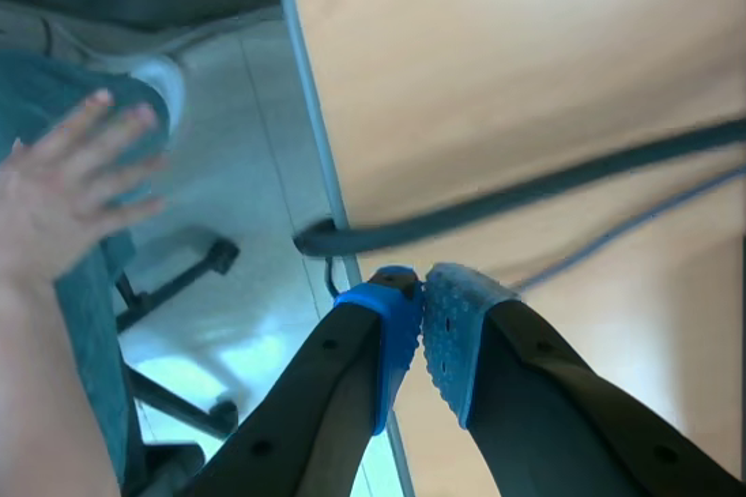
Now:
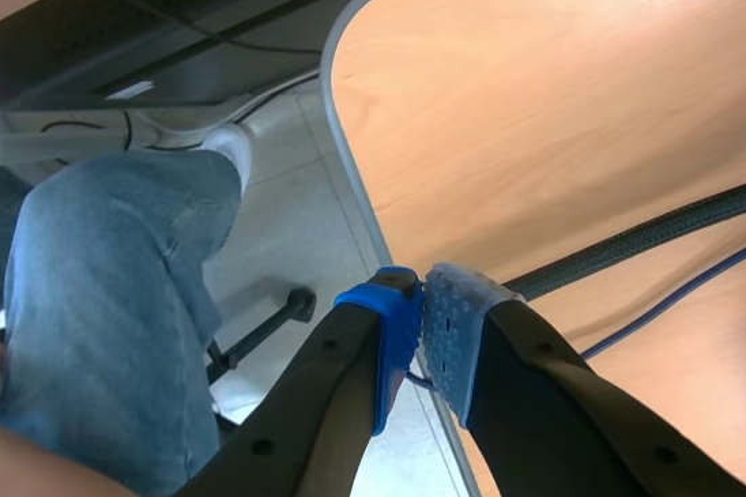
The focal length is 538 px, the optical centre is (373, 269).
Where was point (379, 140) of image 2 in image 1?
[336, 42]
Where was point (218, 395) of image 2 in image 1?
[126, 344]
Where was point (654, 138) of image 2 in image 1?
[605, 77]
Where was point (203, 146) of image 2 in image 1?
[131, 75]
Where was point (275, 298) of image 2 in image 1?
[196, 249]
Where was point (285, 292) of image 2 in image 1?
[207, 242]
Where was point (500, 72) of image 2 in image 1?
out of view
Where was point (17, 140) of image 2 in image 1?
out of view
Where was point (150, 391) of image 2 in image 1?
hidden
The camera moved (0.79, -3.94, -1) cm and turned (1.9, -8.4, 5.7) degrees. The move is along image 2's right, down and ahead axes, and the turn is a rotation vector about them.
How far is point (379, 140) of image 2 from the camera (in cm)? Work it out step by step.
In image 1: (336, 42)
Lens distortion: small
With the camera's turn undone = (336, 42) rotated by (-1.9, 8.4, -5.7) degrees = (394, 64)
Disparity in y = 64 − 140 = -76 px
Pixels from centre = 64 − 269 = -205 px
Depth = (focal length × move down − pixels from centre × move ahead) / disparity = (538 × (-3.94) − (-205) × (-1)) / (-76) = (-2119.72 − 205) / (-76) = -2324.72 / (-76) = 30.6 cm
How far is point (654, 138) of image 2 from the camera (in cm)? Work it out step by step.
In image 1: (605, 77)
Lens distortion: small
With the camera's turn undone = (605, 77) rotated by (-1.9, 8.4, -5.7) degrees = (680, 56)
Disparity in y = 56 − 138 = -82 px
Pixels from centre = 56 − 269 = -213 px
Depth = (focal length × move down − pixels from centre × move ahead) / disparity = (538 × (-3.94) − (-213) × (-1)) / (-82) = (-2119.72 − 213) / (-82) = -2332.72 / (-82) = 28.4 cm
